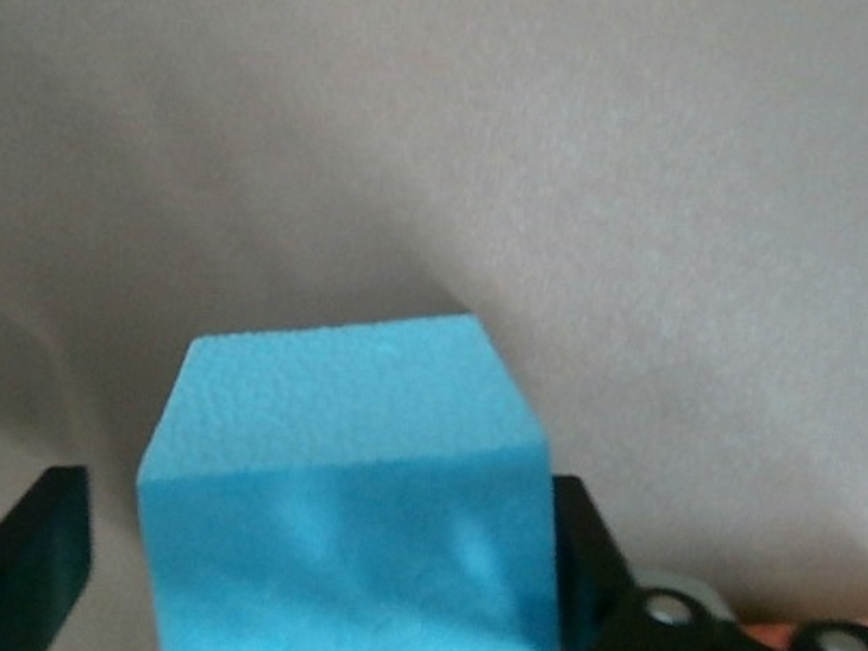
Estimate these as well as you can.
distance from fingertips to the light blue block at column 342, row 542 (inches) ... 1.9
